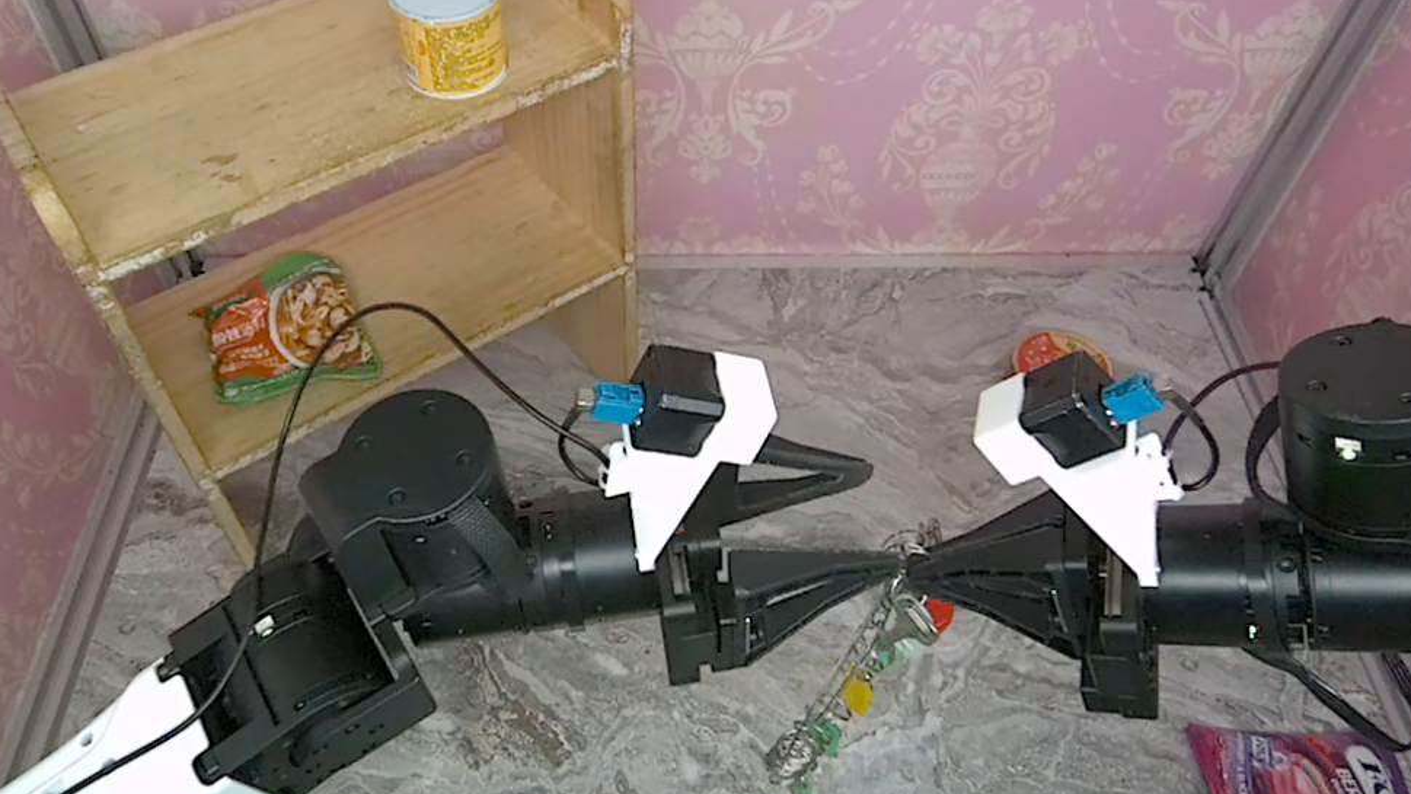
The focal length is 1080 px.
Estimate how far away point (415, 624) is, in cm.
44.2
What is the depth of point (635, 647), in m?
0.935
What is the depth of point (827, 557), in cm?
43.7
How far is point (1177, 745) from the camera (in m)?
0.880
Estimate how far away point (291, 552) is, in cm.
46.1
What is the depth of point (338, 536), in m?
0.367
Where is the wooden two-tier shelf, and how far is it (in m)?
(300, 213), 0.689 m
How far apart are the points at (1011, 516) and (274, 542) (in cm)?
74.4
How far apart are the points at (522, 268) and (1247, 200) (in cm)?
80.8
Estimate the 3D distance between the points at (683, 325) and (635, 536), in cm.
75.9
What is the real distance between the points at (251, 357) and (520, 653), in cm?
33.6
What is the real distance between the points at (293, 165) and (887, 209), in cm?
71.4
